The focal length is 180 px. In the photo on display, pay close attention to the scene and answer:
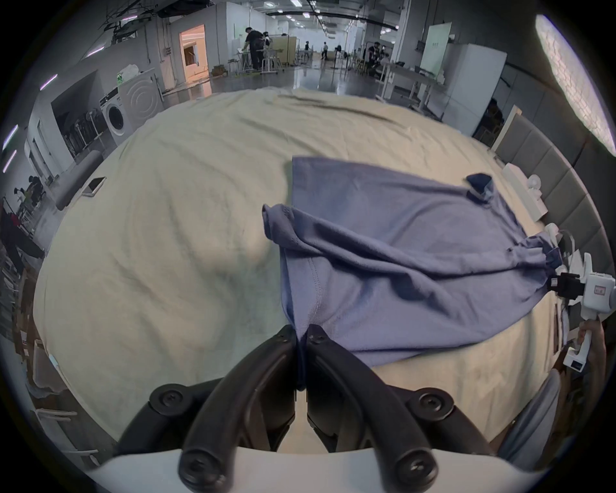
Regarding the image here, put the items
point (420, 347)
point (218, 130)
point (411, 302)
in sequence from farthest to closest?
point (218, 130) > point (411, 302) > point (420, 347)

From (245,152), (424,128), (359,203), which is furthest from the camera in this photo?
(424,128)

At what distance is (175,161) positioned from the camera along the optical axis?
292 millimetres

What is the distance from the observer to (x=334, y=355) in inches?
2.74

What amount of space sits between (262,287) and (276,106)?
0.56 meters

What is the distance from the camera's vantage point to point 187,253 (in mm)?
195

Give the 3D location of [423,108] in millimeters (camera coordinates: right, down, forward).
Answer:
(2322, -2762, 2500)

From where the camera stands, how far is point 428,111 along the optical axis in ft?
8.26

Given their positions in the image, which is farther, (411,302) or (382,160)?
(382,160)

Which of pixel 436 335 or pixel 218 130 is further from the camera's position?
pixel 218 130

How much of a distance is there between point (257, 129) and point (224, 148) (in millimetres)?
101

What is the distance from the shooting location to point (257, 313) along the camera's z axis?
0.555 ft

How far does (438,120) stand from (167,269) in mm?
4082

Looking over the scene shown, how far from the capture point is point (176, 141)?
34.1 cm

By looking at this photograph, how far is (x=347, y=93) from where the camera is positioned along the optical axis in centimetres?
236.0

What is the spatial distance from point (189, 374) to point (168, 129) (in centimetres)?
65.9

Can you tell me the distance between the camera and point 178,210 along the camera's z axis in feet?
0.75

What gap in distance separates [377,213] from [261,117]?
0.40 m

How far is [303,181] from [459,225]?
280mm

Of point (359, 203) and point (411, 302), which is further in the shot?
point (359, 203)

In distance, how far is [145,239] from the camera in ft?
0.65

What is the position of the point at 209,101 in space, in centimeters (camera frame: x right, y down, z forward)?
(-42.2, -62.2, 54.7)

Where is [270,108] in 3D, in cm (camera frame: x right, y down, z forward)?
(-11.2, -41.3, 44.4)
